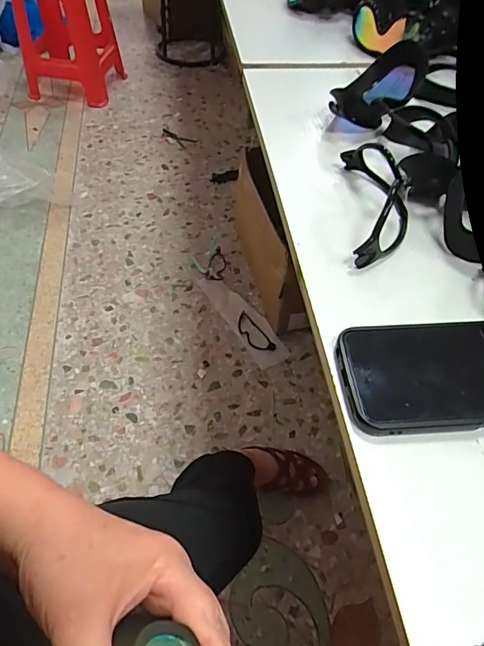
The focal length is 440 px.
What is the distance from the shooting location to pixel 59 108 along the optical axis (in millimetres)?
2009

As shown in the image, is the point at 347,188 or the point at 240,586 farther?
the point at 240,586

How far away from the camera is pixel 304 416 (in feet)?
3.63

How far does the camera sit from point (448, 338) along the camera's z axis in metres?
0.31

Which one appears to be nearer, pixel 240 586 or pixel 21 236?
pixel 240 586

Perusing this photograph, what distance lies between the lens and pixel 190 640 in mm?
216

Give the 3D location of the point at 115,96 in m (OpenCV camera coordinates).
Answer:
(-0.570, -1.018, 1.989)

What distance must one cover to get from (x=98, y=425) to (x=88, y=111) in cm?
156.4

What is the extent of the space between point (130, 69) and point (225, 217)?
115.5cm

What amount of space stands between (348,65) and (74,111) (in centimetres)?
174.5

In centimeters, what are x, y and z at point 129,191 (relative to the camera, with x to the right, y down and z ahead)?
(-41.5, -48.4, 163.4)

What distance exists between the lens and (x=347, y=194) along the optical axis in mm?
437

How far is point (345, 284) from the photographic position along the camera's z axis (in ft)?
1.17

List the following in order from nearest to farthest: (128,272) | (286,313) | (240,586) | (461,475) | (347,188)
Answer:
(461,475), (347,188), (240,586), (286,313), (128,272)

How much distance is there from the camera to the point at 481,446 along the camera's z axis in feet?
0.91

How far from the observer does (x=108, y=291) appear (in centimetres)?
133.0

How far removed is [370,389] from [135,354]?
3.241 ft

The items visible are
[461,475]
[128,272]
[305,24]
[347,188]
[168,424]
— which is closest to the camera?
[461,475]

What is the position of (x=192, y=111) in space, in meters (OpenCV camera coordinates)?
(-0.220, -0.942, 1.978)

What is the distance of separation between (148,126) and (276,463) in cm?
155.4

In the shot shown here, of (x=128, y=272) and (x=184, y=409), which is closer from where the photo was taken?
(x=184, y=409)

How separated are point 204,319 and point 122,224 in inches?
19.70

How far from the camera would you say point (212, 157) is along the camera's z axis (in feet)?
5.85
